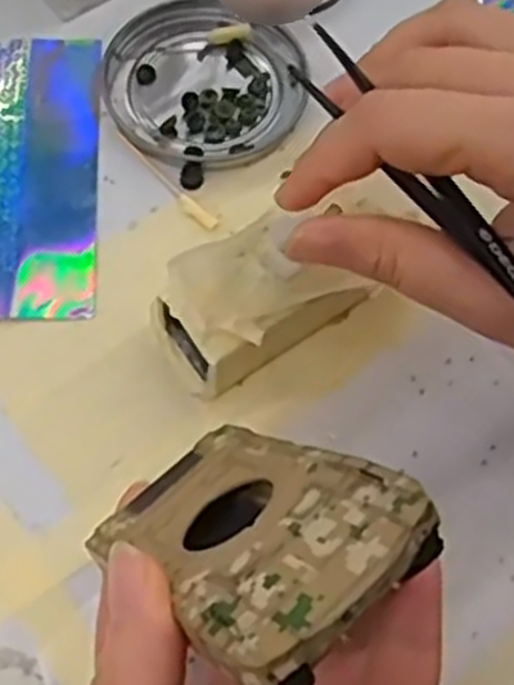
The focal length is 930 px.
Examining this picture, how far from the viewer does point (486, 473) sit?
307mm

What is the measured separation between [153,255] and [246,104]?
0.08 meters

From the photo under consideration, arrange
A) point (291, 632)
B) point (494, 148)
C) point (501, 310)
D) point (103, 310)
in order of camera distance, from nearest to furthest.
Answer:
point (291, 632)
point (494, 148)
point (501, 310)
point (103, 310)

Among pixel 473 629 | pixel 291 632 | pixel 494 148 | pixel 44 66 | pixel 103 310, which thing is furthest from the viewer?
pixel 44 66

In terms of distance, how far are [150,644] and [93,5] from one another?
0.28 meters

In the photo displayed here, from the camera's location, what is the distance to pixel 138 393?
30.9 centimetres

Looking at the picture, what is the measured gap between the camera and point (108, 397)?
0.31 m

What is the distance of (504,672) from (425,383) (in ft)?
0.29

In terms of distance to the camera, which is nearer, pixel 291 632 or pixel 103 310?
pixel 291 632

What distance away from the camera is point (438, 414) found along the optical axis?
1.028 feet

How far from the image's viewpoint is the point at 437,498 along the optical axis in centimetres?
30.6

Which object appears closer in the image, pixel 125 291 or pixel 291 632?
pixel 291 632

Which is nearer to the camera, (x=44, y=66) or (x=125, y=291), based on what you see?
(x=125, y=291)

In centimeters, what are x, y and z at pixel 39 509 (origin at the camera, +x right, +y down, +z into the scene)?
(-6.8, 5.1, 29.1)

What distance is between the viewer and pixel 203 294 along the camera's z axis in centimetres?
28.0

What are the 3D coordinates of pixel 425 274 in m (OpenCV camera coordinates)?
(0.044, -0.018, 0.247)

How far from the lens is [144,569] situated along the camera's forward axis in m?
0.20

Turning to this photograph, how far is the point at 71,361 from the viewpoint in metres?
0.31

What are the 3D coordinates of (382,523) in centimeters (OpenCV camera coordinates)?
(2.3, 3.4, 18.4)

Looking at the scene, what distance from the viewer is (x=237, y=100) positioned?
0.36 meters

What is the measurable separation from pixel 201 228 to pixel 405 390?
0.297 ft

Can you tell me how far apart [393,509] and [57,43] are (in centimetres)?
25.6

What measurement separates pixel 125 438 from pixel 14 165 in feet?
0.37
